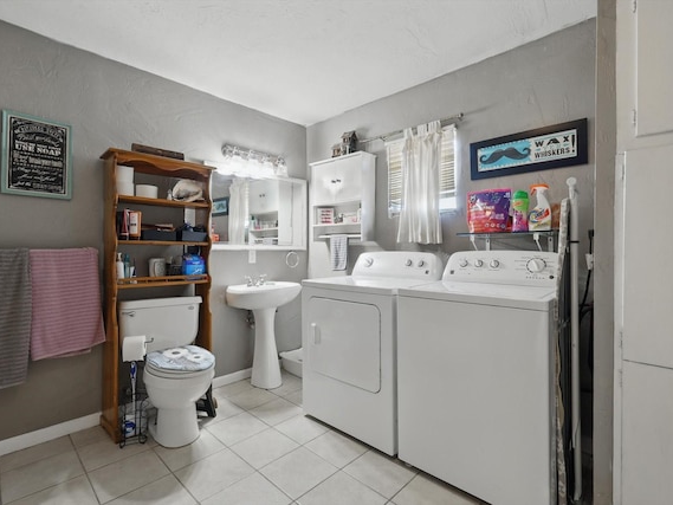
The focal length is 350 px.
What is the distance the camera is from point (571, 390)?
1619mm

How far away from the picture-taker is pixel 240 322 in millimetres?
3072

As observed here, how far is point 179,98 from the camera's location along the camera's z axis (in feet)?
8.83

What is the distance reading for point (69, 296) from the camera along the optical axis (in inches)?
82.0

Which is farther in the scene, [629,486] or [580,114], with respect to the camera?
[580,114]

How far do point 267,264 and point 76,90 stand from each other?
1.86 meters

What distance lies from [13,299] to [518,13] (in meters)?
3.21

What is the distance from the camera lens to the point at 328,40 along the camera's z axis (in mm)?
2170

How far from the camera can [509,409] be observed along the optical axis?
58.6 inches

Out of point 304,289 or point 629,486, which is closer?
point 629,486

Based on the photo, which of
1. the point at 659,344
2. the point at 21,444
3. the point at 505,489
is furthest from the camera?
the point at 21,444

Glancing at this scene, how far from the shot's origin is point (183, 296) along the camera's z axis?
2642mm

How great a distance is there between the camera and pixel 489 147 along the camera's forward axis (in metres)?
2.36

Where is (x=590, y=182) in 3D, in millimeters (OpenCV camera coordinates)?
(1422, -390, 1961)

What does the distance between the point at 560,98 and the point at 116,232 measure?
2798 mm

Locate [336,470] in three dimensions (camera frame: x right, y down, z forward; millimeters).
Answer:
(0, 1147, 1841)

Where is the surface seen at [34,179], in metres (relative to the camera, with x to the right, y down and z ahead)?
(-1.79, -0.43, 2.06)

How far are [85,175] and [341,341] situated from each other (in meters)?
1.95

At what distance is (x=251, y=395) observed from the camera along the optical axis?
277cm

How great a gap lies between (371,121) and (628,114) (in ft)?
6.70

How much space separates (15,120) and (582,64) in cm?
326

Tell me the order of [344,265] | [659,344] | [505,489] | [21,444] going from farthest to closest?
[344,265] → [21,444] → [505,489] → [659,344]

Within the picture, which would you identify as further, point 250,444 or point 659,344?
point 250,444
